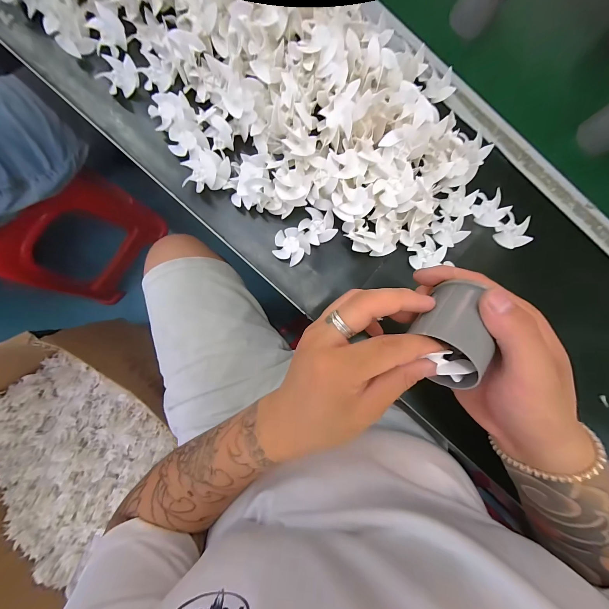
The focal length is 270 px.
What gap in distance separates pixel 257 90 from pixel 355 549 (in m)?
0.426

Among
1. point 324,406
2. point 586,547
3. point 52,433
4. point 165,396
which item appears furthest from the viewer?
point 52,433

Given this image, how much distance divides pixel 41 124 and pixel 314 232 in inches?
24.37

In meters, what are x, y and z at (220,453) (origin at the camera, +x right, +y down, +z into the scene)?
(-0.073, 0.130, 0.233)

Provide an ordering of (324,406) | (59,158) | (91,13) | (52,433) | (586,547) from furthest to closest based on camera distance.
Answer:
(52,433) → (59,158) → (91,13) → (586,547) → (324,406)

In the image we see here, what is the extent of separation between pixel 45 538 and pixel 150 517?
782mm

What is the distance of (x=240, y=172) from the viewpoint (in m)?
0.294

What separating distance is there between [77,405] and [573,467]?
3.408 feet

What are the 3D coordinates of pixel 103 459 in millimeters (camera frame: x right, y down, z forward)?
(-577, 449, 772)

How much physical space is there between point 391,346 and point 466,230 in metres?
0.235

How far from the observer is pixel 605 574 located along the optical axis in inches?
8.32

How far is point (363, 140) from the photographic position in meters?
0.269

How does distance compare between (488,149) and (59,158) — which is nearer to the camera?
(488,149)

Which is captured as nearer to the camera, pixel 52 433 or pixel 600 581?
pixel 600 581

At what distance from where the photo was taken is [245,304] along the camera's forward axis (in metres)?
0.462

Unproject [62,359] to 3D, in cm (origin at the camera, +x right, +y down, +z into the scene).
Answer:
(-71.6, 16.5, 79.8)

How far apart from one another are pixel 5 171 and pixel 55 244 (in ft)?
0.903

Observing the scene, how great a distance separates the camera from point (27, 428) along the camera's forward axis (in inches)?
30.07

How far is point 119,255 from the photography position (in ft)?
3.011

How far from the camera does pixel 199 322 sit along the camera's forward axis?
413 mm

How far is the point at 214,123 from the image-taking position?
0.285 metres

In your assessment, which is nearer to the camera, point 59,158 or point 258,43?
point 258,43

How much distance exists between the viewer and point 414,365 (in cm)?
17.8
